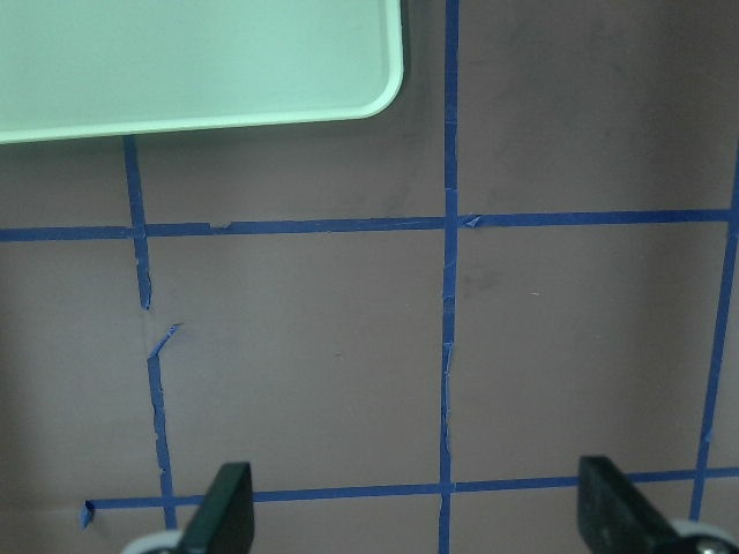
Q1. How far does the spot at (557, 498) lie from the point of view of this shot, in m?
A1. 0.489

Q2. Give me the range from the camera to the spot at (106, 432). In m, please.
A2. 0.446

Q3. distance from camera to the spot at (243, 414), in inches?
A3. 17.7

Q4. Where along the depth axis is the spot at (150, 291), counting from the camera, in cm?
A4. 42.1

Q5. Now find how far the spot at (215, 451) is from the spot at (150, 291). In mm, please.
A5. 148

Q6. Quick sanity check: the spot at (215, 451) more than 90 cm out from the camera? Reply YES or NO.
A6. NO

